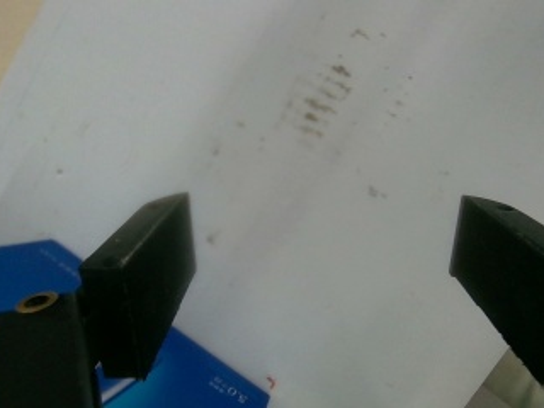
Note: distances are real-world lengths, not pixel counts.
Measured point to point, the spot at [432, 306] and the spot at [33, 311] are 11.9 in apart.
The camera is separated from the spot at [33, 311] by 2.6 in.
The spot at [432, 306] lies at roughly 11.9 in from the camera.
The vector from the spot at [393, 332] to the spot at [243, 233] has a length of 6.0 in.
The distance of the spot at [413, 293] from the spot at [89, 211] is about 11.6 in.
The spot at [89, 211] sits 13.5 in from the camera.
